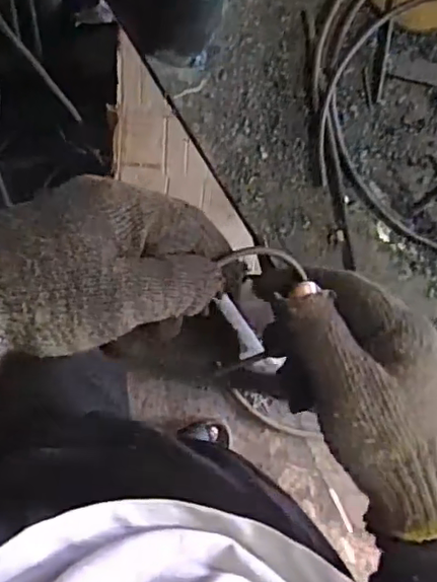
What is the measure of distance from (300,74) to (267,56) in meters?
0.03

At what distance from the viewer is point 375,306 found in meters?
0.30

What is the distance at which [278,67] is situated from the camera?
43.0cm

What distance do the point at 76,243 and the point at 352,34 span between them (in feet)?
0.97

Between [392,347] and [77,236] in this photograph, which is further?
[392,347]

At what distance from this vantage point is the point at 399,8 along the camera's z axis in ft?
1.45

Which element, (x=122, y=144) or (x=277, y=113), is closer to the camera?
(x=277, y=113)

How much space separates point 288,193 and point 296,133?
0.142 ft

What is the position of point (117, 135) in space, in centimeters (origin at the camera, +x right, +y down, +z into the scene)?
(-16.3, -24.9, 94.9)

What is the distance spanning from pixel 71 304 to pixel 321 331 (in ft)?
0.40

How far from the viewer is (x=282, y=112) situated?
1.400ft

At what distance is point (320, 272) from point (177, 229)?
82 millimetres

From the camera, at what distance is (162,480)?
1.209ft

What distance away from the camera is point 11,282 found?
9.66 inches

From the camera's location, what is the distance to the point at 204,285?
0.949ft

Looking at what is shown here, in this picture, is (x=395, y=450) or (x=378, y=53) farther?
(x=378, y=53)

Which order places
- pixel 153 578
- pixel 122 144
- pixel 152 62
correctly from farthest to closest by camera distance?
pixel 122 144 > pixel 152 62 > pixel 153 578

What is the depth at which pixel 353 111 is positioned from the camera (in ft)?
1.43

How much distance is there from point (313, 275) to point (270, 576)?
0.15m

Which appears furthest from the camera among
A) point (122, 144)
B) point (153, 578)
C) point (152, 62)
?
point (122, 144)

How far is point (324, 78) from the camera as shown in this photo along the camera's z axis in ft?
1.40

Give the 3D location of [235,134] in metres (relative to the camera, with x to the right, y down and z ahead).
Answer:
(0.012, -0.110, 0.421)

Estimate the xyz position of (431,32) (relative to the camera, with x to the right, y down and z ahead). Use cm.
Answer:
(15.6, -19.0, 45.0)
